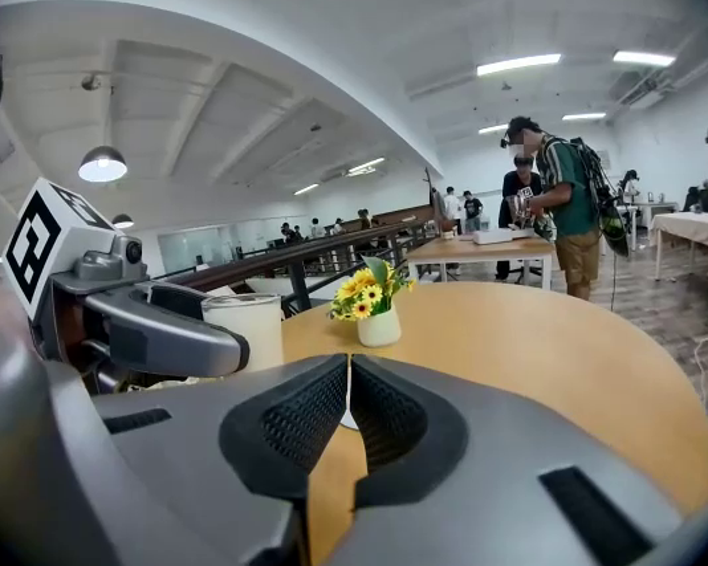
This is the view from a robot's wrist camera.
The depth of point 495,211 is 4.82 m.
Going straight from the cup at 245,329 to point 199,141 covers 5.34 m.
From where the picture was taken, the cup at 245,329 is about 0.12 m away.
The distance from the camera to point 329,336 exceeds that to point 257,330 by 0.42 m.
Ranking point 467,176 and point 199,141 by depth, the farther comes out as point 467,176.
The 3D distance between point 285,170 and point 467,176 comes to 5.48 m.
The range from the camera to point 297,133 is 3.67 m.
